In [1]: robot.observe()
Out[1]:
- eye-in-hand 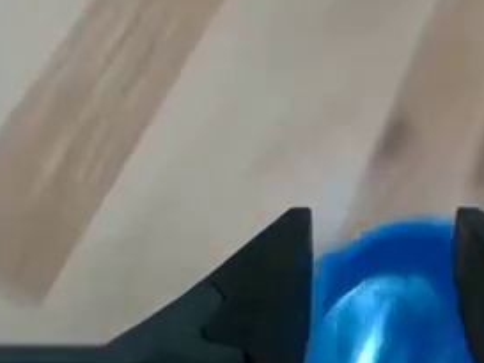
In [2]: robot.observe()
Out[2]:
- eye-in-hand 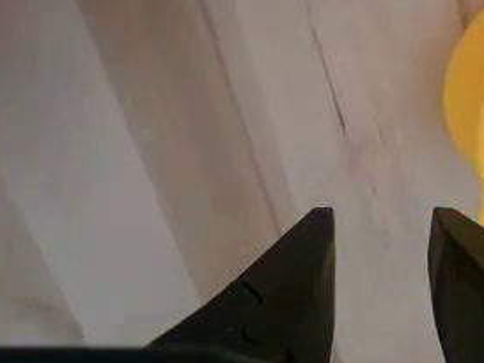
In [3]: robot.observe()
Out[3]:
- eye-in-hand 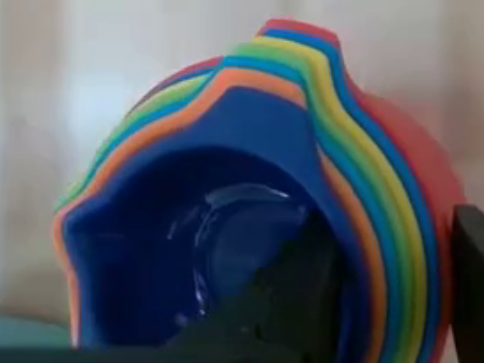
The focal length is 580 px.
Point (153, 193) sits 11.1 centimetres from the camera.
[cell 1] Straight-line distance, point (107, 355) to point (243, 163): 19.4 centimetres.
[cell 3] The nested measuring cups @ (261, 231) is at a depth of 11.3 centimetres.
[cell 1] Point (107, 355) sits 3.9 centimetres from the camera.
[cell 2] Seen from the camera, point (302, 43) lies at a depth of 17.4 centimetres.
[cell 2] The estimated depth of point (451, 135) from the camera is 17.2 centimetres.
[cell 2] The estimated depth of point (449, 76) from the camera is 17.1 centimetres.
